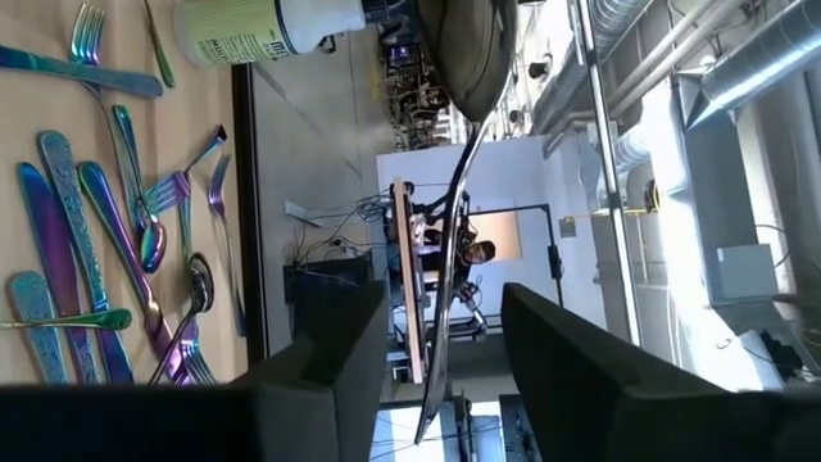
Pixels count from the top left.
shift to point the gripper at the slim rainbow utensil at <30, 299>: 9.0 inches to the left and 2.6 inches down.
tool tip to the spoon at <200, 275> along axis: 10.1 inches.
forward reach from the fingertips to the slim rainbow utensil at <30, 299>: 4.4 inches.
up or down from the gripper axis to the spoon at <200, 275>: Down.
